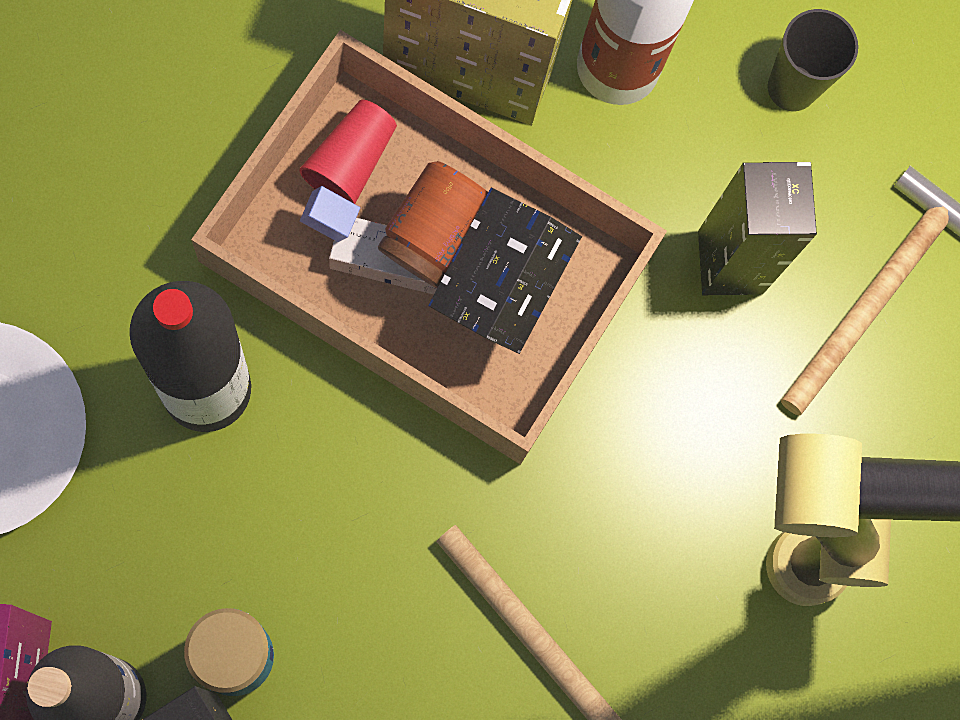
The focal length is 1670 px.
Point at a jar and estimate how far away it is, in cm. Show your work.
Location: (432, 222)
Endpoints: (405, 268), (458, 171)
Span in the image = √((458 - 405)² + (268 - 171)²) = 111 px
True span ≈ 10.4 cm
Distance = focal length × true span / span in the image = 1670 × 10.4 / 111 = 156.5 cm
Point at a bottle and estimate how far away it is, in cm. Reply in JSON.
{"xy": [84, 687], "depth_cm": 134.1}
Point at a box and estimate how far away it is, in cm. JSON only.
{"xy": [757, 228], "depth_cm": 149.8}
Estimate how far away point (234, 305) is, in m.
1.66
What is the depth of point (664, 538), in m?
1.64
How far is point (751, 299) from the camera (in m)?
1.70
